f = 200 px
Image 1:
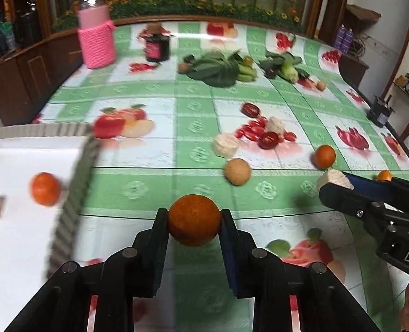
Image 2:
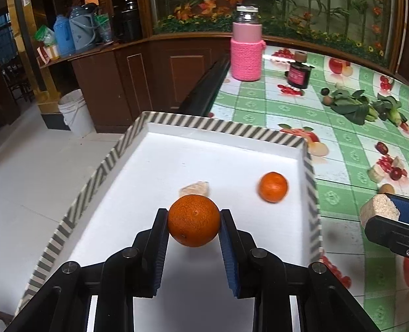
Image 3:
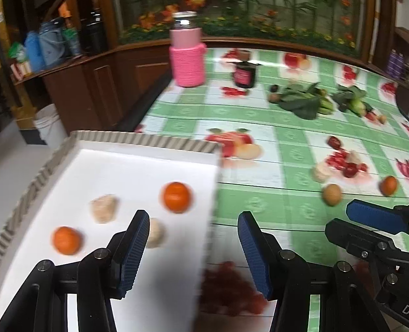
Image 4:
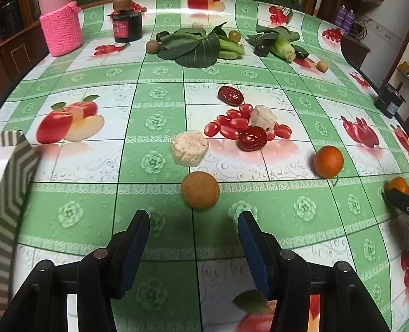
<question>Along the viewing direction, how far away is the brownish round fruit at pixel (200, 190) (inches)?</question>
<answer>5.3 inches.</answer>
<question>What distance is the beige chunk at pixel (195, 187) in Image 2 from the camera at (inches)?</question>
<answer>8.0 inches.</answer>
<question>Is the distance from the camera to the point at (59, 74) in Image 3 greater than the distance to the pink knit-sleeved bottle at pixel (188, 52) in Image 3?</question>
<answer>Yes.</answer>
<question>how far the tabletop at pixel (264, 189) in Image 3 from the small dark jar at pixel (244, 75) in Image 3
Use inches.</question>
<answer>12.2 inches.</answer>
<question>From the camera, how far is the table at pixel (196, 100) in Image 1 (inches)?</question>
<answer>11.9 inches.</answer>
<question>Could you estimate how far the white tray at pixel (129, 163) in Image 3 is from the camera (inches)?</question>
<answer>10.4 inches.</answer>
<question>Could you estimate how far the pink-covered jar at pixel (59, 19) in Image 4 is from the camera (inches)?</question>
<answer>8.6 inches.</answer>
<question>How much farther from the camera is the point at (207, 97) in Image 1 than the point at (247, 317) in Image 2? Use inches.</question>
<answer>7.2 inches.</answer>
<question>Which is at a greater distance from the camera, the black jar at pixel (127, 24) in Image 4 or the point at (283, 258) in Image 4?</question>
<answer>The black jar at pixel (127, 24) in Image 4.</answer>
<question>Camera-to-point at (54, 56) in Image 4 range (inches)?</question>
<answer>11.0 inches.</answer>
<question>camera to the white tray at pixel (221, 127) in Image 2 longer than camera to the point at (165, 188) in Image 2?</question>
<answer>Yes.</answer>
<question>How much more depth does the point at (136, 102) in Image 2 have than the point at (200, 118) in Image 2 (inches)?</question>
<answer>45.1 inches.</answer>
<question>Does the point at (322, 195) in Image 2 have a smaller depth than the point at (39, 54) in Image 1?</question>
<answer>Yes.</answer>
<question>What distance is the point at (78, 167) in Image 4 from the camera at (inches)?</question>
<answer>6.0 inches.</answer>
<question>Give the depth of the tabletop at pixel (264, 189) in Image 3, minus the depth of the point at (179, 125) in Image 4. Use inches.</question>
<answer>2.1 inches.</answer>
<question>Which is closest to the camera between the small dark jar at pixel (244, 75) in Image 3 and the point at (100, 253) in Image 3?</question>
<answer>The point at (100, 253) in Image 3.</answer>
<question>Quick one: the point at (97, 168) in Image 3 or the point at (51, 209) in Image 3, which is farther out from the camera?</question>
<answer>The point at (97, 168) in Image 3.</answer>
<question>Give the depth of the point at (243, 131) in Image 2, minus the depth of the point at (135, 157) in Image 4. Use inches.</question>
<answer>3.5 inches.</answer>
